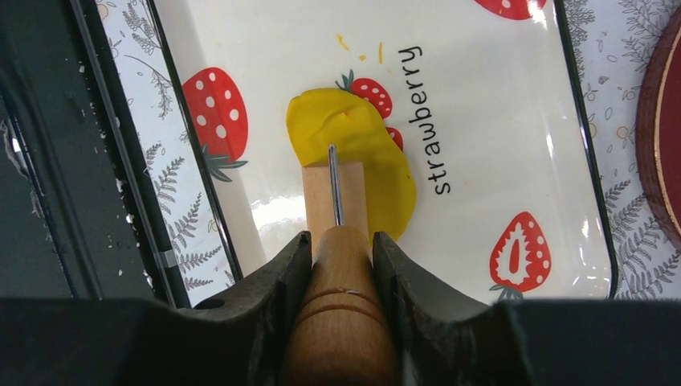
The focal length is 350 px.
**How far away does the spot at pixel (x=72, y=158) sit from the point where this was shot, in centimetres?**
25.9 cm.

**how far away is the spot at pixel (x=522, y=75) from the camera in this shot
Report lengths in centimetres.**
24.6 cm.

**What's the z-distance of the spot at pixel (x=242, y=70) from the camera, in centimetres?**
24.9 cm.

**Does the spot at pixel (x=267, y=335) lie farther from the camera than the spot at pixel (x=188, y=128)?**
No.

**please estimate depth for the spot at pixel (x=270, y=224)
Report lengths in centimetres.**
26.0 cm.

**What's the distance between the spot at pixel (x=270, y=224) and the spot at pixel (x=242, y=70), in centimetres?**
11.4 cm.

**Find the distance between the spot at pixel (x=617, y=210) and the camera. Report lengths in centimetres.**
25.9 cm.

